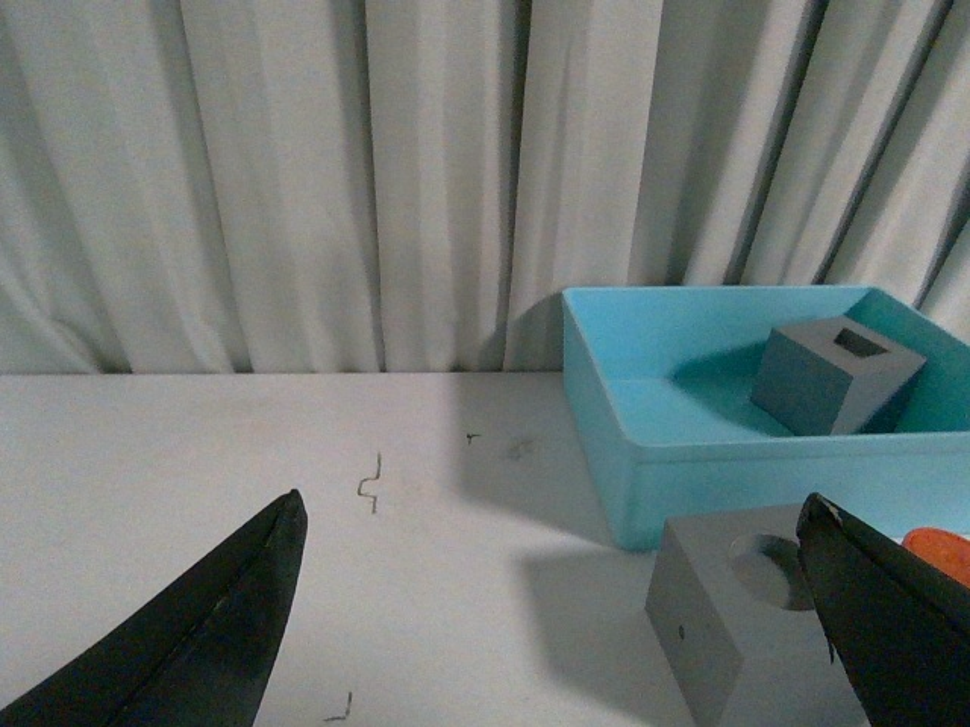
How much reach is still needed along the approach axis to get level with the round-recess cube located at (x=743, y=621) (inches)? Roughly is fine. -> Approx. 4 inches.
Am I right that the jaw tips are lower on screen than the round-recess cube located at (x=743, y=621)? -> No.
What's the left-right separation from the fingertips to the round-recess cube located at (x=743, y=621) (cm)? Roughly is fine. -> For the round-recess cube located at (x=743, y=621): 11 centimetres to the right.
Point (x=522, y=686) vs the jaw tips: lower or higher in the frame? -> Point (x=522, y=686) is lower in the frame.
